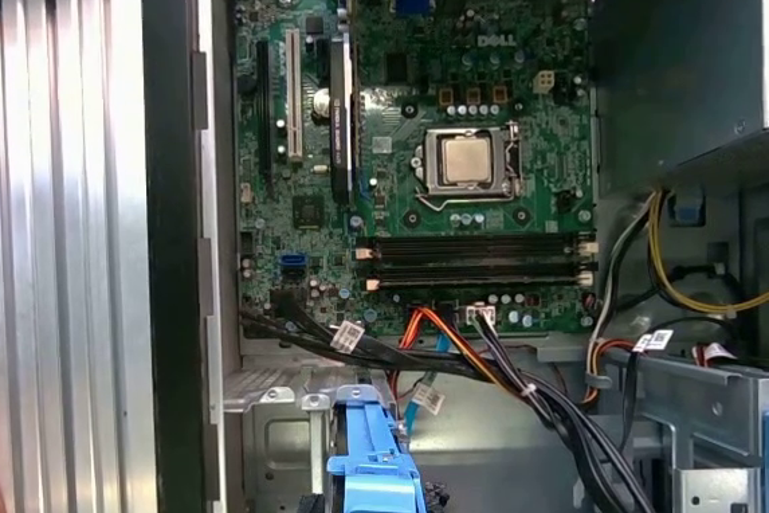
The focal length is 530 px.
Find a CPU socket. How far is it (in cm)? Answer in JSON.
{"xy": [466, 165], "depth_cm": 35.9}
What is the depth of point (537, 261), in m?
0.359
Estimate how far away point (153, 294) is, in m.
0.210
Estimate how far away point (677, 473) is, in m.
0.223
